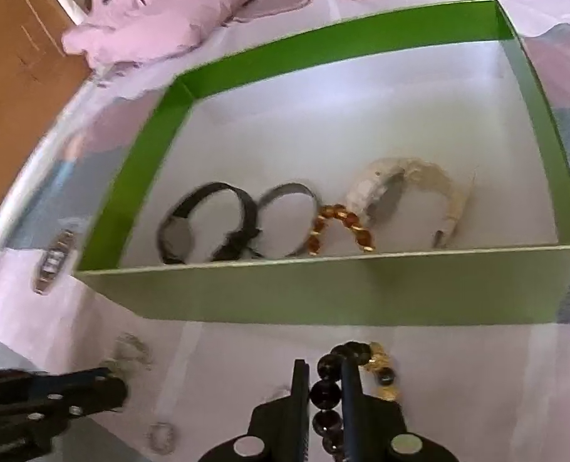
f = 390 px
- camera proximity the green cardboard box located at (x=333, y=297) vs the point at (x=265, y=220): The green cardboard box located at (x=333, y=297)
